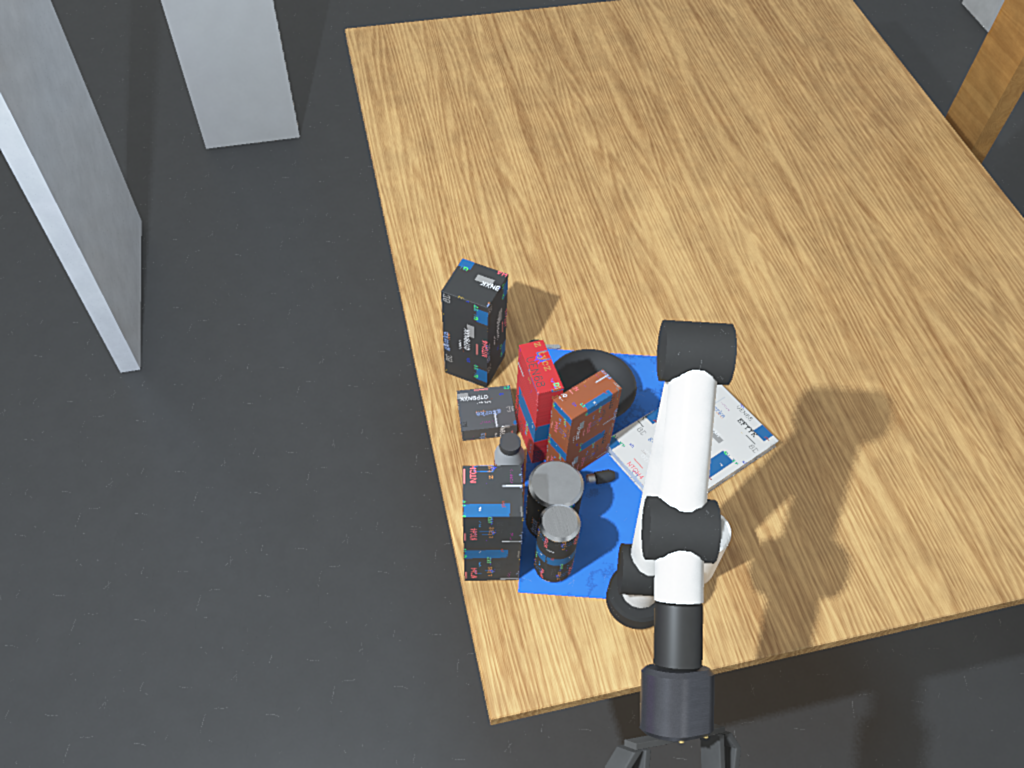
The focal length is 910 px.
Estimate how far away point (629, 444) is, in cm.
135.7
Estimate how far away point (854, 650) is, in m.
1.897
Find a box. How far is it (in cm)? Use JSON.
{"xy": [492, 521], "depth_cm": 110.1}
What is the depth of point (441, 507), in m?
2.063
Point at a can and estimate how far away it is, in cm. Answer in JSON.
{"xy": [552, 490], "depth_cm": 120.2}
